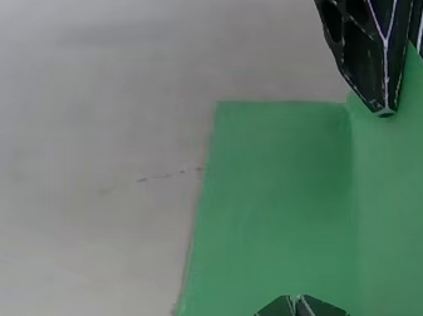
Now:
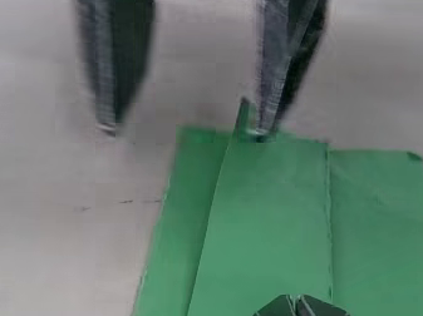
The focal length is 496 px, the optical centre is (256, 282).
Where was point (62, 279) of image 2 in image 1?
[111, 251]
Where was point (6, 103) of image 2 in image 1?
[22, 92]
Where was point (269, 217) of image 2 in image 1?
[279, 177]
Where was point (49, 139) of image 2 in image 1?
[70, 124]
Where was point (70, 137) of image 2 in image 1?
[89, 120]
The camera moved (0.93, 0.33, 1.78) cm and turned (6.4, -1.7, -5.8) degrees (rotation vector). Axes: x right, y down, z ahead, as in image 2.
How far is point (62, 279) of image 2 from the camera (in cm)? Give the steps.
In image 1: (111, 251)
Lens distortion: small
Corrected for the turn = (111, 251) rotated by (-6.4, 1.7, 5.8) degrees = (128, 293)
Shift in x = 128 − 62 = 66 px
Pixels from centre = 128 − 256 = -128 px
Depth = (focal length × move right − pixels from centre × move ahead) / shift = (496 × 0.93 − (-128) × 1.78) / 66 = (461.28 − (-227.84)) / 66 = 689.12 / 66 = 10.4 cm
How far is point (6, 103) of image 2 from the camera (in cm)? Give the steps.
In image 1: (22, 92)
Lens distortion: small
Corrected for the turn = (22, 92) rotated by (-6.4, 1.7, 5.8) degrees = (65, 135)
Shift in x = 65 − 6 = 59 px
Pixels from centre = 65 − 256 = -191 px
Depth = (focal length × move right − pixels from centre × move ahead) / shift = (496 × 0.93 − (-191) × 1.78) / 59 = (461.28 − (-339.98)) / 59 = 801.26 / 59 = 13.6 cm
